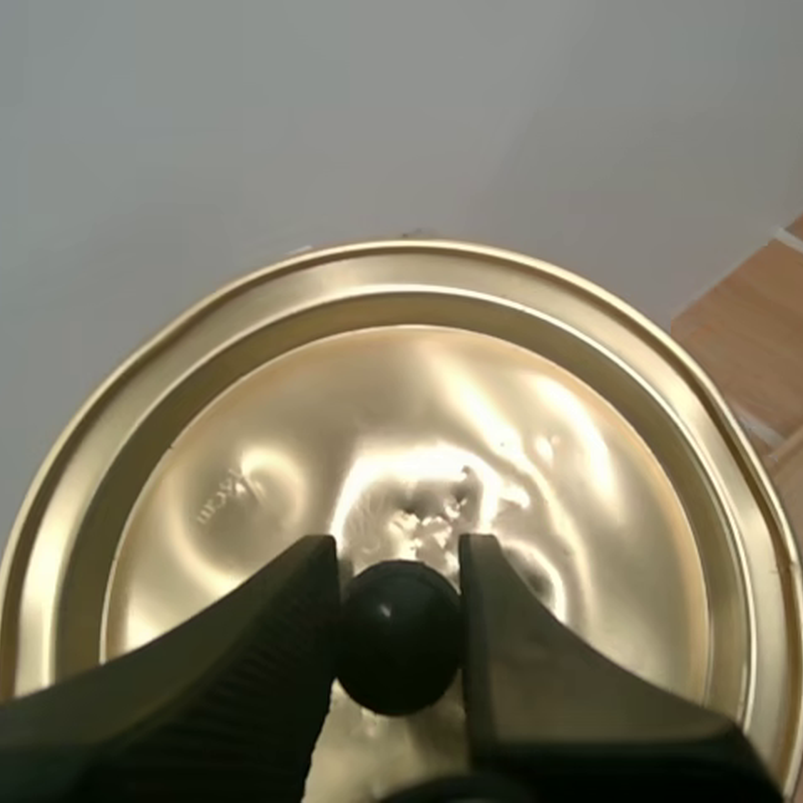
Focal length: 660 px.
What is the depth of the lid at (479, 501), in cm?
13.7
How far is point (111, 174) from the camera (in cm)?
24.7
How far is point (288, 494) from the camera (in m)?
0.145
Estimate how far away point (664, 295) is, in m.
0.515
